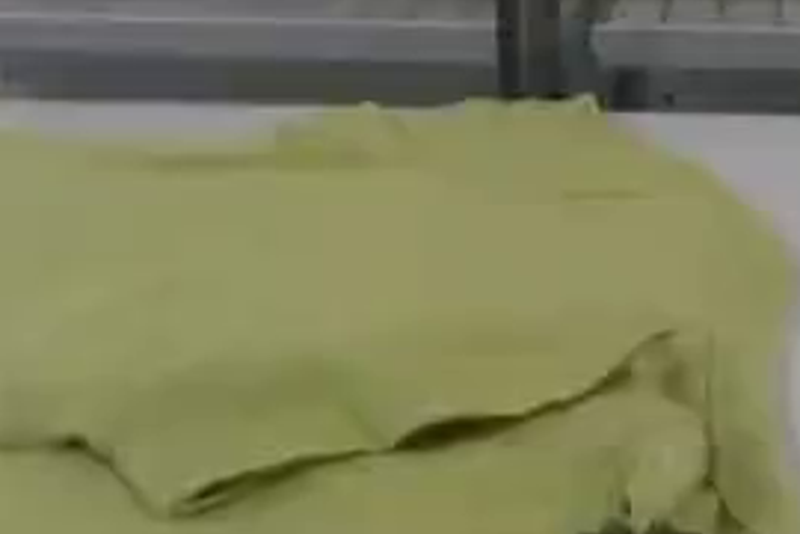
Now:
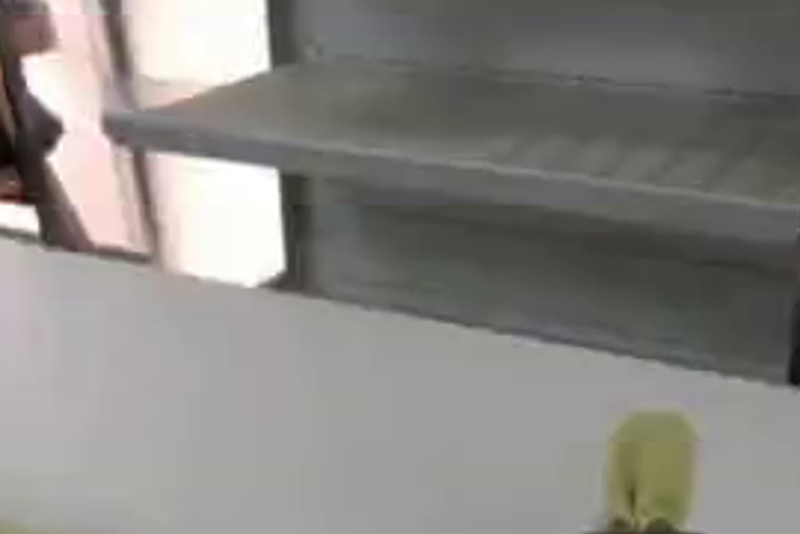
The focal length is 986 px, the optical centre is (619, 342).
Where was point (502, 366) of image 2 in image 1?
[218, 124]
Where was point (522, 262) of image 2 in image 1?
hidden
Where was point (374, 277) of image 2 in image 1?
hidden
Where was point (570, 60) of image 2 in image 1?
out of view
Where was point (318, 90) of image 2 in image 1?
out of view
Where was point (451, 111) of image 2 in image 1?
out of view
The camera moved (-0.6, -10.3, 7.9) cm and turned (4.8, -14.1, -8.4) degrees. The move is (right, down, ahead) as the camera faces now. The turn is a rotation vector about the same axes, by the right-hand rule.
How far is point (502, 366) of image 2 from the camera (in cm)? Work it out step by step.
Match in image 1: (218, 124)
Lens distortion: small
Corrected for the turn = (218, 124) rotated by (-4.8, 14.1, 8.4) degrees = (510, 185)
Disparity in y = 185 - 366 = -181 px
Pixels from centre = 185 - 342 = -157 px
Depth = (focal length × move down - pixels from centre × move ahead) / disparity = (986 × (-10.3) - (-157) × 7.9) / (-181) = (-10155.8 - (-1240.3)) / (-181) = -8915.5 / (-181) = 49.3 cm
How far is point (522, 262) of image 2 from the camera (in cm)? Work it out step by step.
Match in image 1: hidden, so can't triangulate
Depth ≈ 147.0 cm
